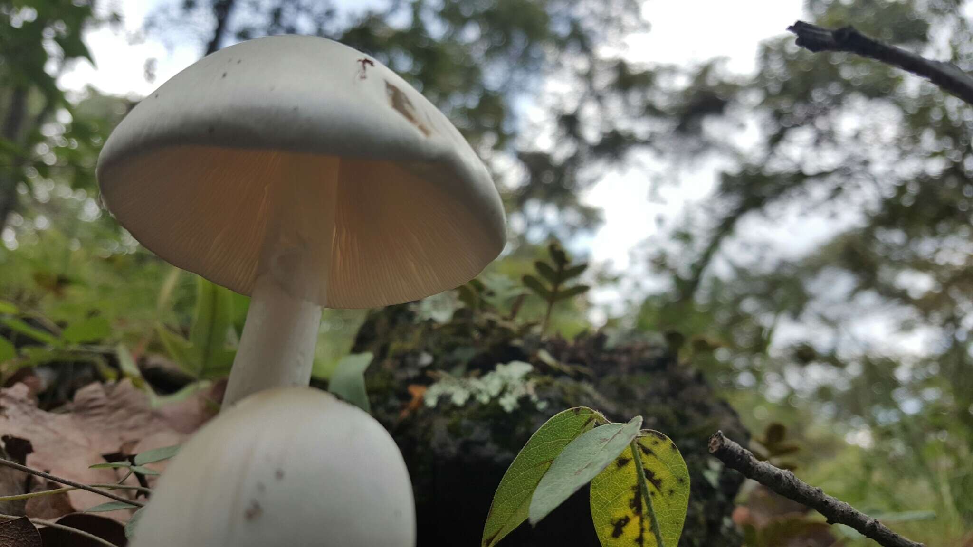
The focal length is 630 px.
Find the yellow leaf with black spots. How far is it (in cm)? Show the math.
Location: (642, 495)
Edge pixels: (619, 546), (665, 436)
Size in the image = √((665 - 619)² + (546 - 436)²) = 119 px
Real size ≈ 2.3 cm
Depth = focal length × real size / size in the image = 630 × 2.3 / 119 = 12.2 cm
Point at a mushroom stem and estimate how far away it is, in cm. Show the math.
Location: (273, 342)
Edge pixels: (229, 407), (292, 296)
Size in the image = √((292 - 229)² + (407 - 296)²) = 128 px
Real size ≈ 3.0 cm
Depth = focal length × real size / size in the image = 630 × 3.0 / 128 = 14.8 cm
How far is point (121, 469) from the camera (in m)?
0.194
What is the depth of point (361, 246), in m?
0.200
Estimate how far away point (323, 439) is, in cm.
10.9
